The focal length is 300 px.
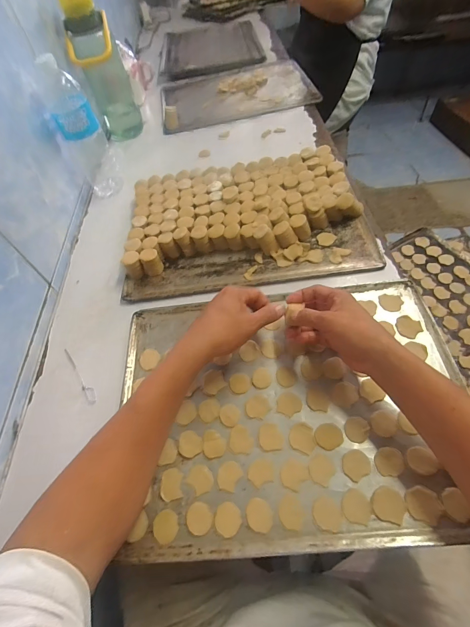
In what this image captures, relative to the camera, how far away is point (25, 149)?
526 mm

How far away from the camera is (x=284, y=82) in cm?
94.2

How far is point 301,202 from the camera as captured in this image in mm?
550

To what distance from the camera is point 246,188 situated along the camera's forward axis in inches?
23.36

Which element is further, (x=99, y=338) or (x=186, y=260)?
(x=186, y=260)

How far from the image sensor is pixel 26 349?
1.533 ft

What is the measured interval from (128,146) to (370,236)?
2.488ft

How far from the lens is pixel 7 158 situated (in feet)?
1.58

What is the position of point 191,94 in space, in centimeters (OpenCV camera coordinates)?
(-14.0, -69.7, 95.3)

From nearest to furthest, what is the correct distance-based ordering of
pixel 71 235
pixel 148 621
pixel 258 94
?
pixel 148 621, pixel 71 235, pixel 258 94

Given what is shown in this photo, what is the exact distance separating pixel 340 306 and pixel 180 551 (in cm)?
33.7

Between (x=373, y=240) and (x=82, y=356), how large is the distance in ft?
1.74

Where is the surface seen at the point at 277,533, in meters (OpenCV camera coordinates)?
(0.045, 0.237, 0.322)

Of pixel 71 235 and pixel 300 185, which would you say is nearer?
pixel 300 185

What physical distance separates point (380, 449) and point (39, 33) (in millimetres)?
975

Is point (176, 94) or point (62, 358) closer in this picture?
point (62, 358)

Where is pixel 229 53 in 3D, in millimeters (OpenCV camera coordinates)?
(-18, -943, 1088)

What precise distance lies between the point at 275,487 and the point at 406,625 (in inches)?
11.20

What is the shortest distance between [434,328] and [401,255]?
352mm

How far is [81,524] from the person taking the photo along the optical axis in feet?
0.86

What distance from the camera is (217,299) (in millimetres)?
381

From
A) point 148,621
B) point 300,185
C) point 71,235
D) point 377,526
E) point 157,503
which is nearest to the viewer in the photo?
point 377,526

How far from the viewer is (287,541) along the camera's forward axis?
1.039 ft
